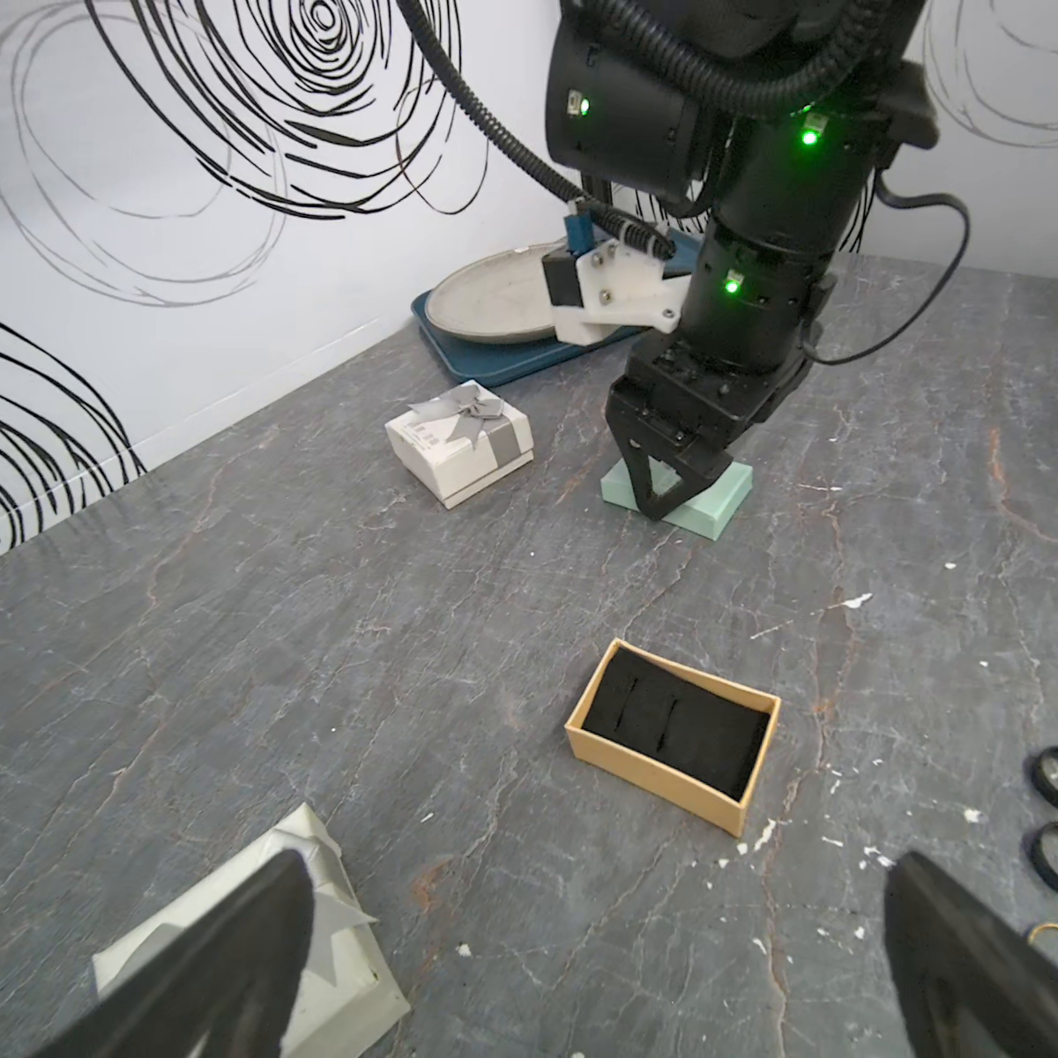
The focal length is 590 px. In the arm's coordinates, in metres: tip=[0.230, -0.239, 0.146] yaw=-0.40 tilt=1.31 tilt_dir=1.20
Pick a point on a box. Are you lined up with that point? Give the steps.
Box: at (653, 778)
Spot straight below the gripper: (660, 1054)
Gap right in the picture ≈ 0.004 m
Gap up in the picture ≈ 0.081 m
Picture right, in the arm's axes = (cos(yaw), sin(yaw)) = (cos(-0.40), sin(-0.40)) = (0.921, -0.389)
Picture up, in the arm's axes = (-sin(yaw), cos(yaw)) = (0.389, 0.921)
Move = gap right × picture right + gap up × picture up = 0.004 × (0.921, -0.389) + 0.081 × (0.389, 0.921) = (0.035, 0.073) m
Goal = tip + move = (0.230, -0.239) + (0.035, 0.073) = (0.265, -0.166) m
Distance to move = √(0.035² + 0.073²) = 0.081 m
Lined up (within 0.02 m)? 0.081 ≥ 0.02, so no
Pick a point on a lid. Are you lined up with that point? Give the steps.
Lid: at (718, 512)
Spot straight below the gripper: (660, 1054)
Gap right in the picture ≈ 0.052 m
Gap up in the picture ≈ 0.225 m
Picture right, in the arm's axes = (cos(yaw), sin(yaw)) = (cos(-0.40), sin(-0.40)) = (0.921, -0.389)
Picture up, in the arm's axes = (-sin(yaw), cos(yaw)) = (0.389, 0.921)
Move = gap right × picture right + gap up × picture up = 0.052 × (0.921, -0.389) + 0.225 × (0.389, 0.921) = (0.135, 0.187) m
Goal = tip + move = (0.230, -0.239) + (0.135, 0.187) = (0.365, -0.052) m
Distance to move = √(0.135² + 0.187²) = 0.231 m
Lined up (within 0.02 m)? 0.231 ≥ 0.02, so no
